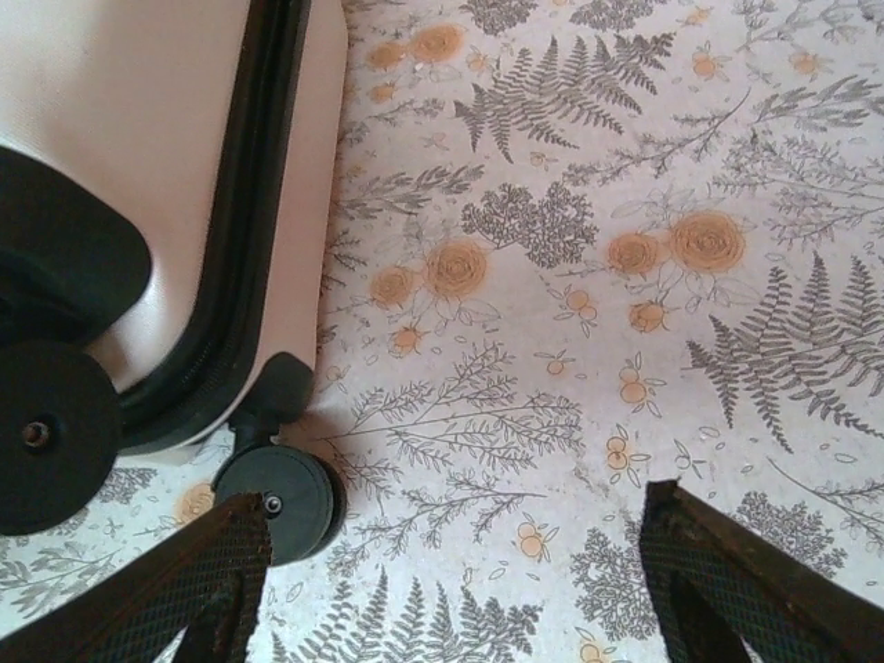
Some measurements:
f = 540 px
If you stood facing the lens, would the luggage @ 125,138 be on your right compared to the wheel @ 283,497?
yes
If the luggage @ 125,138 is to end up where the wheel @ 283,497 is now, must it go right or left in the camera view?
right
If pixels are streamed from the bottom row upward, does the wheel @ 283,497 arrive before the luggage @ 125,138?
yes
